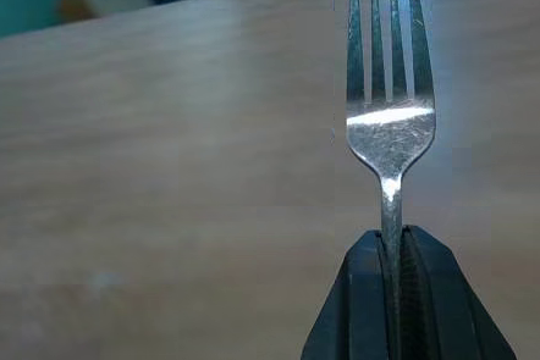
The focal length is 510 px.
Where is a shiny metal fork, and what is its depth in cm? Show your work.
Position in the image: (387, 132)
Opposite edges: (347, 133), (433, 130)
Size in the image = sqrt((433 - 347)^2 + (133 - 130)^2) = 86 px
Actual size ≈ 2.0 cm
Depth = focal length * actual size / size in the image = 510 * 2.0 / 86 = 11.9 cm
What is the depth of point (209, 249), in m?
0.210
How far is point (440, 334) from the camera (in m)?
0.069
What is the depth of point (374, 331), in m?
0.072
